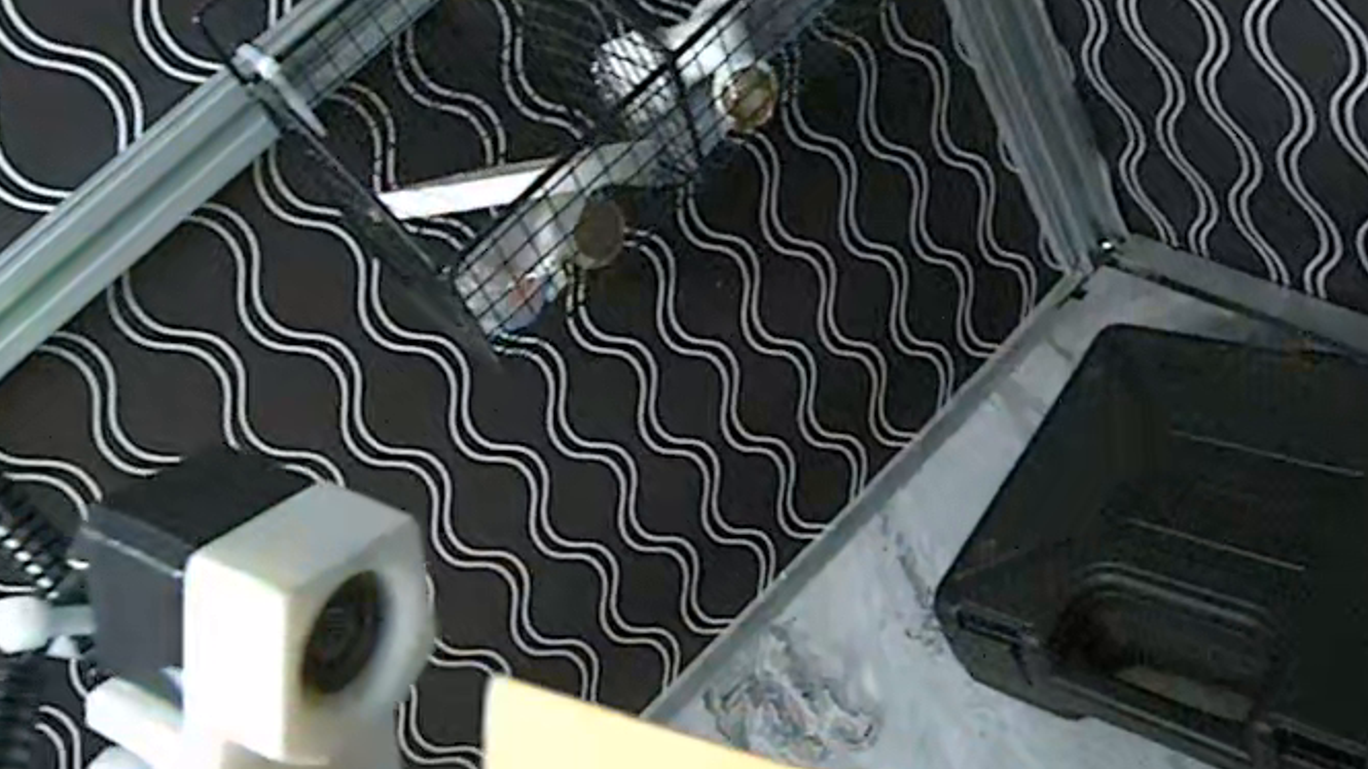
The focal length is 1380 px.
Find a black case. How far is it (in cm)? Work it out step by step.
Position in the image: (1257, 587)
Endpoints: (1185, 753), (1355, 354)
Apparent size = √((1355 − 1185)² + (753 − 354)²) = 434 px
Real size ≈ 19.2 cm
Depth = focal length × real size ÷ apparent size = 1380 × 19.2 ÷ 434 = 61.1 cm
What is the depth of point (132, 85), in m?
0.589
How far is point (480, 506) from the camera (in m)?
0.745
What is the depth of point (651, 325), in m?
0.773
